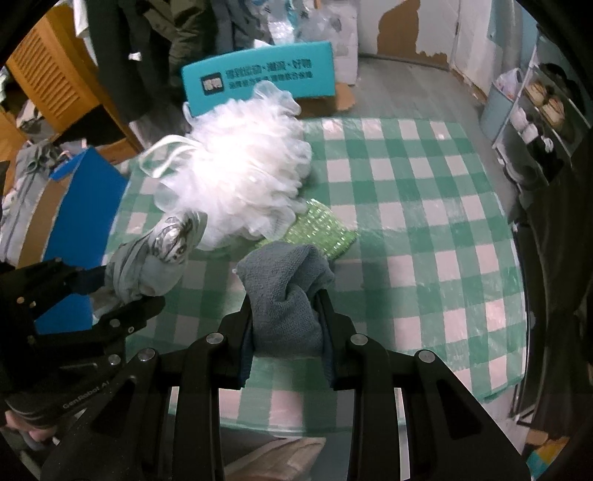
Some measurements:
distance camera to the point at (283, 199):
0.218 metres
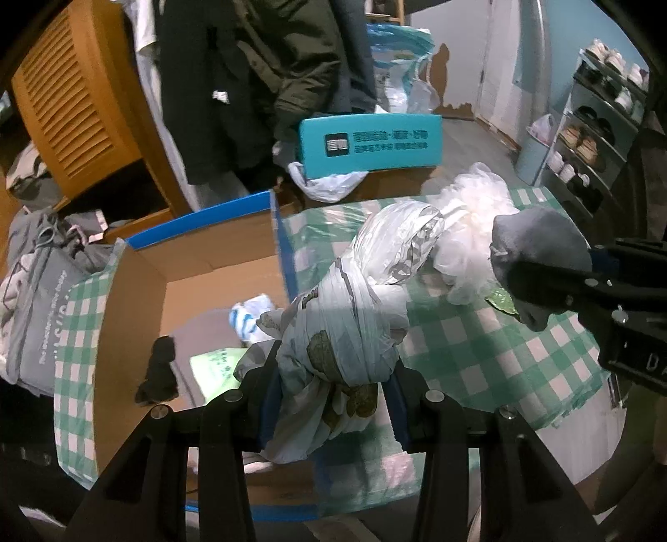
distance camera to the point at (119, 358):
0.210 metres
